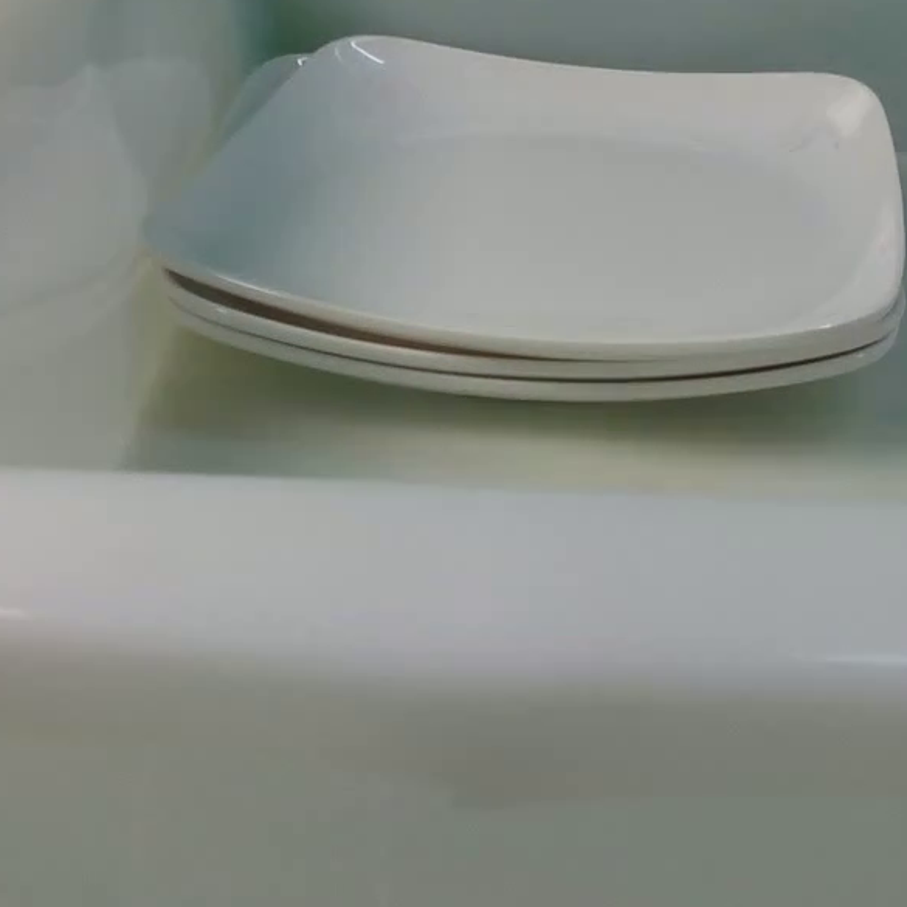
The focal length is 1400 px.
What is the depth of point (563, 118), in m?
0.576
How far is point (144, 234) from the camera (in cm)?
41.6
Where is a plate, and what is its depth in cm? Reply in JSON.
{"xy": [791, 375], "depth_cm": 41.0}
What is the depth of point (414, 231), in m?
0.490
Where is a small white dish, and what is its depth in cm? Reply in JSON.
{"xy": [467, 200], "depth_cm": 51.5}
